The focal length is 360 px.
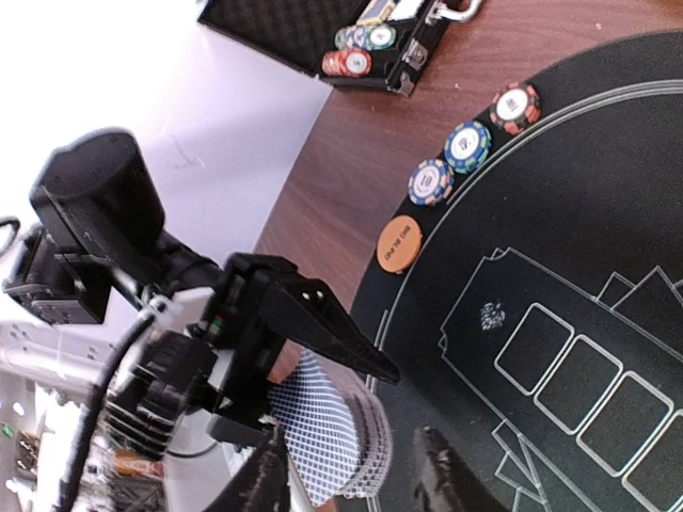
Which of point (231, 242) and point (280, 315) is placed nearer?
point (280, 315)

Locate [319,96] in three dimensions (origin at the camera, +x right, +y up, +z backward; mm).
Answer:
(-44, 255, -553)

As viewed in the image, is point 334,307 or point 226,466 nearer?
point 334,307

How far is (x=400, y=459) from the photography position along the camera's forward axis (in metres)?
0.234

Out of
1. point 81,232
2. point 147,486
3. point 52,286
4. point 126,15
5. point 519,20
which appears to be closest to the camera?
point 81,232

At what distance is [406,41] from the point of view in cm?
32.8

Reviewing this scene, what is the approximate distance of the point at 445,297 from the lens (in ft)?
0.823

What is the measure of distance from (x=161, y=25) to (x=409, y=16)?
1.186 feet

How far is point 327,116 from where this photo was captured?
50.8 cm

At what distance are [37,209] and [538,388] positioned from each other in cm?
29.7

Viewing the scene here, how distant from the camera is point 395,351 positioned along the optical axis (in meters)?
0.273

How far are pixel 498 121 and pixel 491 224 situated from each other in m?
0.078

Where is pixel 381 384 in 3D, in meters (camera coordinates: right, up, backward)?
(0.027, -0.104, -0.274)

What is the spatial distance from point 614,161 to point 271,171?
51.4 centimetres

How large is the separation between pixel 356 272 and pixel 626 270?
23.9cm

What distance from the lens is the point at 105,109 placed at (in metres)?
0.441

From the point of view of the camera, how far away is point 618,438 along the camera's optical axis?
12.9 centimetres

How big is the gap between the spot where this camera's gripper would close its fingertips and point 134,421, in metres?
0.071

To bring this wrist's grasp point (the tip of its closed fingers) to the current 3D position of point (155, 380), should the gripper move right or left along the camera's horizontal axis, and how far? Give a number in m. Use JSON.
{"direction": "left", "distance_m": 0.065}

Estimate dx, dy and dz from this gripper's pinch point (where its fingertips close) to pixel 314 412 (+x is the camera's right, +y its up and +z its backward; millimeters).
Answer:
(-18, -25, -78)

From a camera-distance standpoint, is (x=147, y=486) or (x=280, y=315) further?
(x=147, y=486)

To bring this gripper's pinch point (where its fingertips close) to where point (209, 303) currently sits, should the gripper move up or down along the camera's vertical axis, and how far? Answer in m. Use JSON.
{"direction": "up", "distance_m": 0.029}

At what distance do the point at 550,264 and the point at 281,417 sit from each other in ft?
0.590

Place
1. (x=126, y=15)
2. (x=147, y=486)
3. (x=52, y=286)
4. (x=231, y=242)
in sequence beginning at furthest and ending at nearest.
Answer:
1. (x=147, y=486)
2. (x=231, y=242)
3. (x=126, y=15)
4. (x=52, y=286)

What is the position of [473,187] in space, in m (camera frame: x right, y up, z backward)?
(0.094, 0.049, -0.257)

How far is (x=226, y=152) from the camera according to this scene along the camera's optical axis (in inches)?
21.74

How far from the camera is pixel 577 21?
0.204 metres
